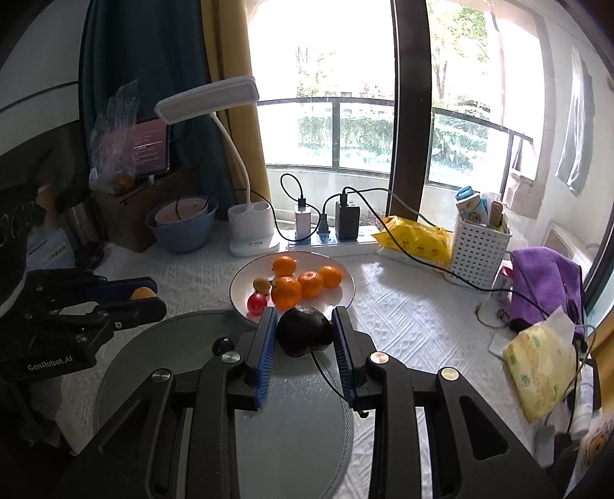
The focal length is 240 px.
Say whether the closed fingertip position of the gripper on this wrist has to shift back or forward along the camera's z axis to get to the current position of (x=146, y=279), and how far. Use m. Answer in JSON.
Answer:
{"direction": "forward", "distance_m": 0.028}

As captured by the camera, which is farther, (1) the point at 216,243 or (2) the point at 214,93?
(1) the point at 216,243

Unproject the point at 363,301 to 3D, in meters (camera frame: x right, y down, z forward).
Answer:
(0.089, 0.074, 0.339)

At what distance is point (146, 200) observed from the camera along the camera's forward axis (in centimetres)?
44.0

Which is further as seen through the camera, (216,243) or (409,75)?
(216,243)

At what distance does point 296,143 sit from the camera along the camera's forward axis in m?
0.565

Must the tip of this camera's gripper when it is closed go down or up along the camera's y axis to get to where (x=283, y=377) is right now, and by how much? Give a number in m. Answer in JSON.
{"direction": "down", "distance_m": 0.104}

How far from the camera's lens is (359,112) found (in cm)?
46.4

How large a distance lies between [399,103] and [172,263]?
55.5cm

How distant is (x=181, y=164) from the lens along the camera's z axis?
0.555m

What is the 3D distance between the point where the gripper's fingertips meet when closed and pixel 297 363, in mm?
155

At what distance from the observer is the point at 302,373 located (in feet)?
0.789

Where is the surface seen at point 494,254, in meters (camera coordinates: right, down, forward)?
(0.303, 0.006, 0.286)

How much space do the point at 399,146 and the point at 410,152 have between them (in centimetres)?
2.4

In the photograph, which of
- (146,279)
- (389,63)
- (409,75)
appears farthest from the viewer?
(389,63)

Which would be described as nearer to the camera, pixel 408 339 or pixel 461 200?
pixel 408 339

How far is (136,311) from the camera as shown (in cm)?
12.4

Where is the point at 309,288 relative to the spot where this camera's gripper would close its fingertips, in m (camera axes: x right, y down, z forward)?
(0.007, 0.016, 0.195)

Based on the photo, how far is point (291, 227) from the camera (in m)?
0.550

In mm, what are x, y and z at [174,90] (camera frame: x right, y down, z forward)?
(-330, -411, 433)

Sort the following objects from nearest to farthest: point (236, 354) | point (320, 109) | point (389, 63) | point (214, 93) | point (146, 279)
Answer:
point (236, 354)
point (146, 279)
point (214, 93)
point (389, 63)
point (320, 109)

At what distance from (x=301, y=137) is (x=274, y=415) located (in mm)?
574

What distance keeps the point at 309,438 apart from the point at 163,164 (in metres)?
0.638

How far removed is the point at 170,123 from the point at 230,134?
0.482 feet

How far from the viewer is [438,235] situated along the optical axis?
369 millimetres

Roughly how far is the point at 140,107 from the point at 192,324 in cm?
59.2

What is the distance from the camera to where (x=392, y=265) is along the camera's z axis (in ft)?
1.347
